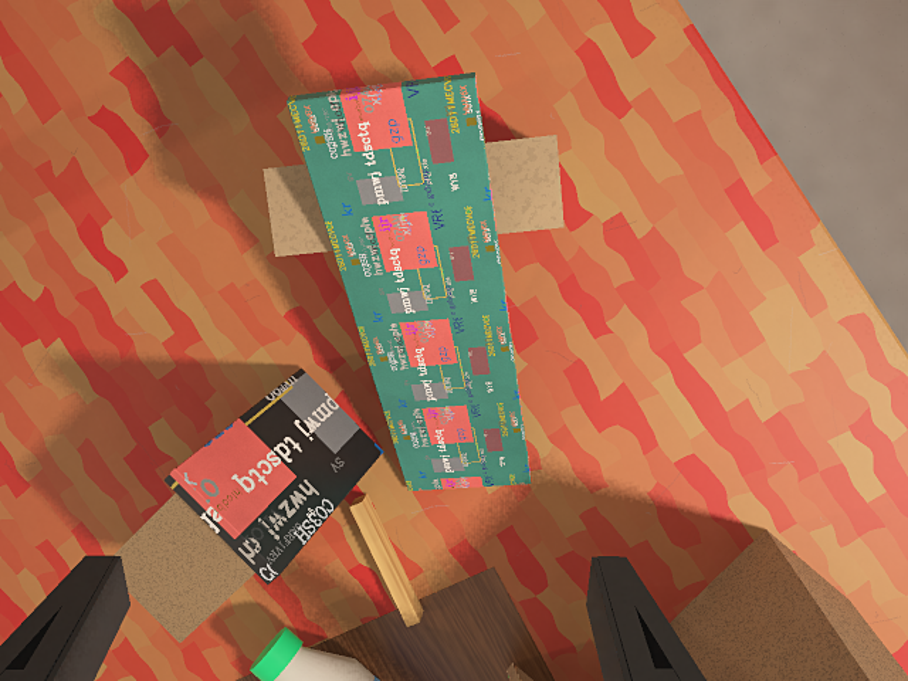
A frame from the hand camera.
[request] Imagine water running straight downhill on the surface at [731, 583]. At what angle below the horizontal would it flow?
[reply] about 90°
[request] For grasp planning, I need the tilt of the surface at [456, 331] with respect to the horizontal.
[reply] about 33°
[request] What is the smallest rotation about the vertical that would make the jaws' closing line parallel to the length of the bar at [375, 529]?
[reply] about 65°
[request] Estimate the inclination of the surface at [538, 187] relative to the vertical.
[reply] about 90°
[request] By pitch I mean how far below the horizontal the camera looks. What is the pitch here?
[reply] about 78°
